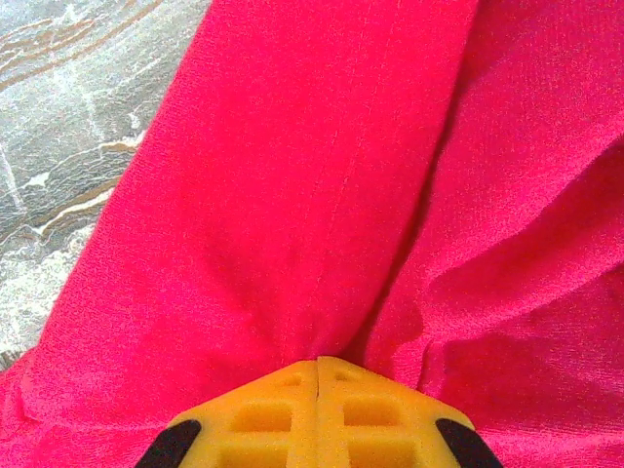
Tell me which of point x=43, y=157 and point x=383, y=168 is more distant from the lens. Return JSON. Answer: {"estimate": "point x=43, y=157"}
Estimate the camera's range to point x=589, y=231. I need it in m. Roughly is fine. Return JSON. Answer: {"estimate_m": 0.08}
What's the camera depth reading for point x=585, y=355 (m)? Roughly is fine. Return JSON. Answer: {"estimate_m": 0.09}
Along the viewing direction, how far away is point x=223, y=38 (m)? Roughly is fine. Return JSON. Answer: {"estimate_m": 0.10}
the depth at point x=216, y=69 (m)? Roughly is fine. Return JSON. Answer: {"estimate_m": 0.10}
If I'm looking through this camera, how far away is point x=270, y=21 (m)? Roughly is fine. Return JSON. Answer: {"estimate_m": 0.09}
